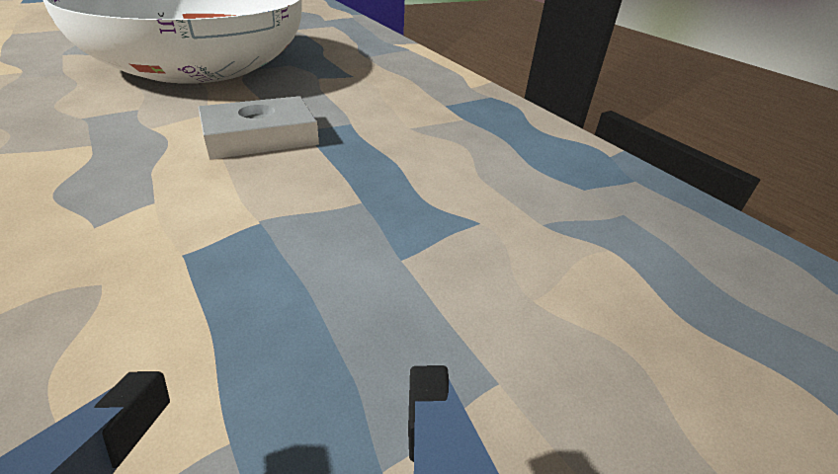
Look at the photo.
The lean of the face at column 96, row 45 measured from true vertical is 21 deg.
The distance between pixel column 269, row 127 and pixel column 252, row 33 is 4 inches.
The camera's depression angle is 38 deg.
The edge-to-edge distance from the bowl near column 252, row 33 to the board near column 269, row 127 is 2 inches.
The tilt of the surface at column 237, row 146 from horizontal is 90 deg.
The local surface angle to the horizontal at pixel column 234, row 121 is 0 deg.
